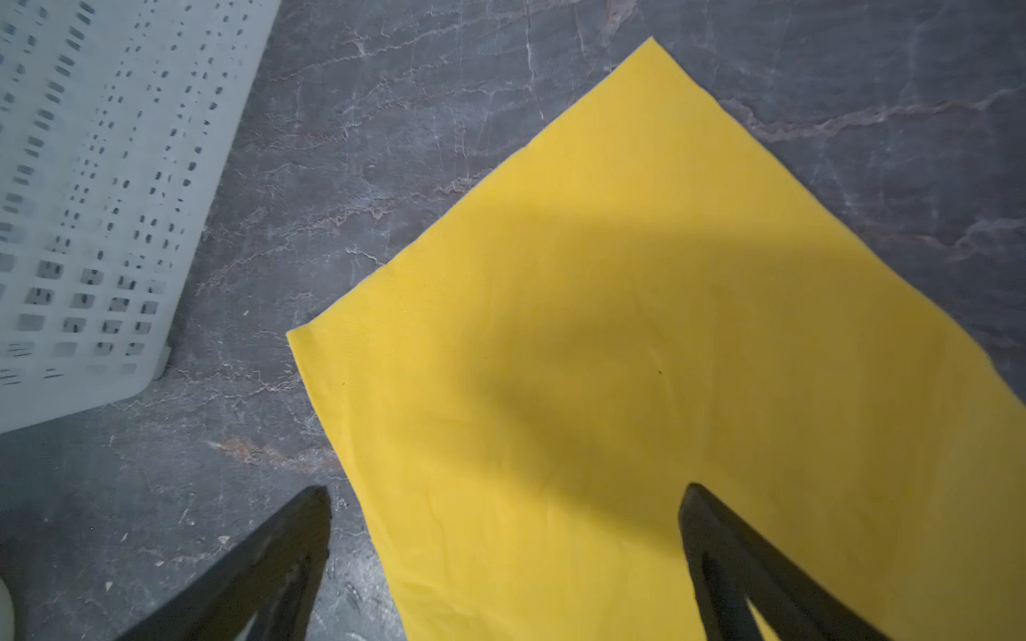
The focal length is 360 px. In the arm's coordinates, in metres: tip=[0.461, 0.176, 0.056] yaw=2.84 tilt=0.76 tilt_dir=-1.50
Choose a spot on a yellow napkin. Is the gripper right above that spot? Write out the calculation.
Yellow napkin: at (639, 326)
Going straight down, the gripper lands at: (535, 480)
Error right in the picture ≈ 0.040 m
Error up in the picture ≈ 0.050 m
Picture right, in the arm's axes = (cos(yaw), sin(yaw)) = (cos(2.84), sin(2.84)) = (-0.955, 0.297)
Picture up, in the arm's axes = (-sin(yaw), cos(yaw)) = (-0.297, -0.955)
Move = error right * picture right + error up * picture up = 0.040 * (-0.955, 0.297) + 0.050 * (-0.297, -0.955) = (-0.053, -0.036) m
Goal = tip + move = (0.461, 0.176) + (-0.053, -0.036) = (0.408, 0.140) m
Length of the move = sqrt((-0.053)^2 + (-0.036)^2) = 0.064 m
Lined up (within 0.02 m)? 0.064 >= 0.02, so no
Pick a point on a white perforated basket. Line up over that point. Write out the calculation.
White perforated basket: at (126, 78)
Going straight down, the gripper lands at: (535, 480)
Error right in the picture ≈ -0.169 m
Error up in the picture ≈ 0.158 m
Picture right, in the arm's axes = (cos(yaw), sin(yaw)) = (cos(2.84), sin(2.84)) = (-0.955, 0.297)
Picture up, in the arm's axes = (-sin(yaw), cos(yaw)) = (-0.297, -0.955)
Move = error right * picture right + error up * picture up = -0.169 * (-0.955, 0.297) + 0.158 * (-0.297, -0.955) = (0.114, -0.201) m
Goal = tip + move = (0.461, 0.176) + (0.114, -0.201) = (0.575, -0.025) m
Length of the move = sqrt(0.114^2 + (-0.201)^2) = 0.231 m
Already lined up (within 0.02 m)? 0.231 >= 0.02, so no
